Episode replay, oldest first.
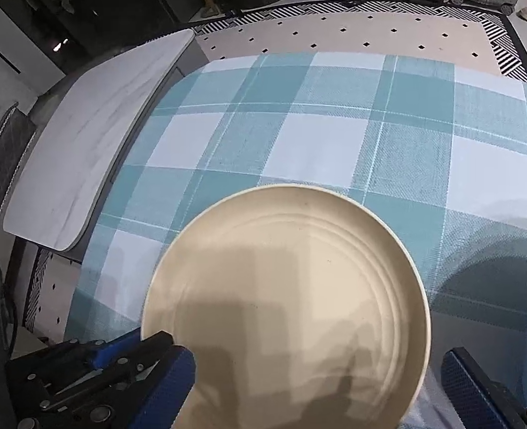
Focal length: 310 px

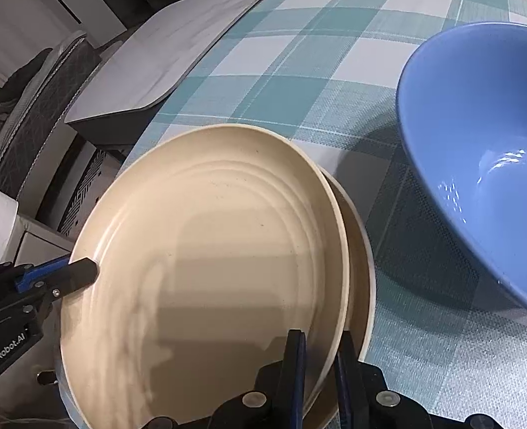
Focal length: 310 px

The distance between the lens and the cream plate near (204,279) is 6.6 inches.
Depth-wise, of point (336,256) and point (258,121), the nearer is point (336,256).
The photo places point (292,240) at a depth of 6.0 inches.
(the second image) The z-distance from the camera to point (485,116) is 5.4 inches.
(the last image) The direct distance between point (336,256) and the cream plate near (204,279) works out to 3.0 inches.
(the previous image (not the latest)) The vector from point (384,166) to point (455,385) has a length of 6.9 inches.
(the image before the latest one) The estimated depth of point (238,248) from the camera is 9.0 inches.
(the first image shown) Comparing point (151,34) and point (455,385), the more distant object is point (151,34).
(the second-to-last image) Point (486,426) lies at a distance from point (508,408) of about 0.4 inches.
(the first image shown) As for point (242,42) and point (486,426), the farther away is point (242,42).
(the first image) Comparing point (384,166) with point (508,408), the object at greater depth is point (384,166).
